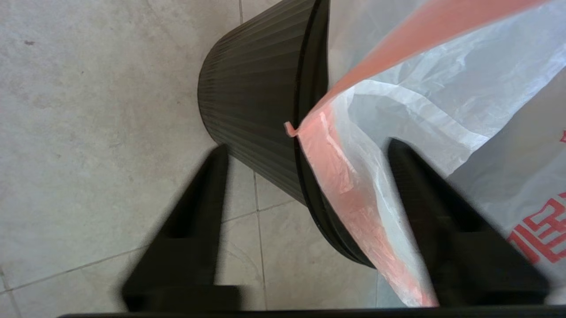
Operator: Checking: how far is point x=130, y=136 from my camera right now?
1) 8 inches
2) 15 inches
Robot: 2
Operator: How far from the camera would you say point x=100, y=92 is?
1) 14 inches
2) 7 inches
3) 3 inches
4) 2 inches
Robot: 1
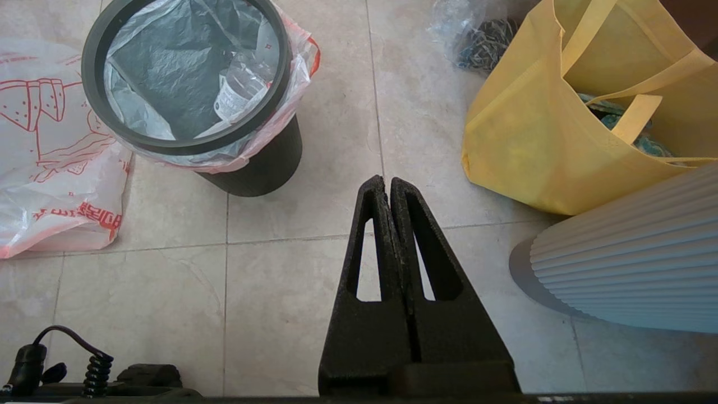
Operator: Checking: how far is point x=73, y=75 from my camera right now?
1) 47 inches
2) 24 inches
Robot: 2
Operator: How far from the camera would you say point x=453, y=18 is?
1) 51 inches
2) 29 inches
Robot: 2
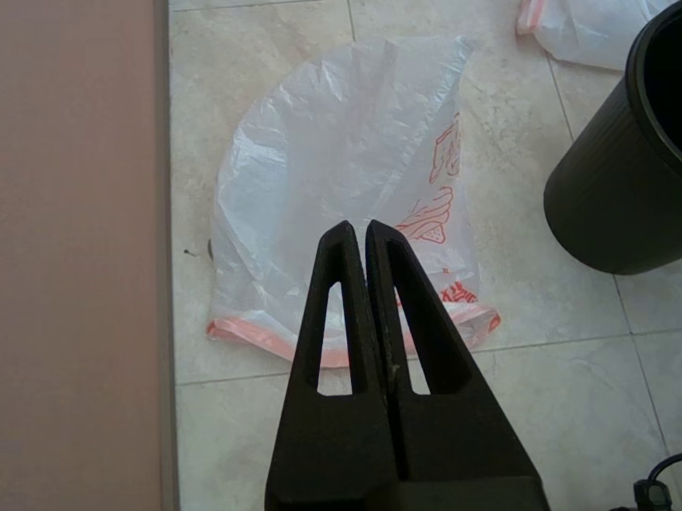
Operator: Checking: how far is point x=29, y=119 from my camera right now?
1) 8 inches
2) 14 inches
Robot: 2
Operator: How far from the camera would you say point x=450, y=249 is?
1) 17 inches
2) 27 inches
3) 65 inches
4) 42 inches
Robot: 2
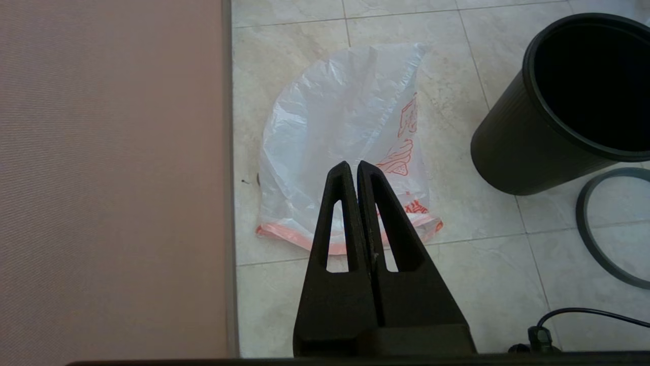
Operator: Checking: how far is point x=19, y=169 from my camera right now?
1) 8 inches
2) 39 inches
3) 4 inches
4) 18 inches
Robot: 1
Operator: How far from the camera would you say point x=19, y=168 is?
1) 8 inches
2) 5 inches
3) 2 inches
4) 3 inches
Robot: 1
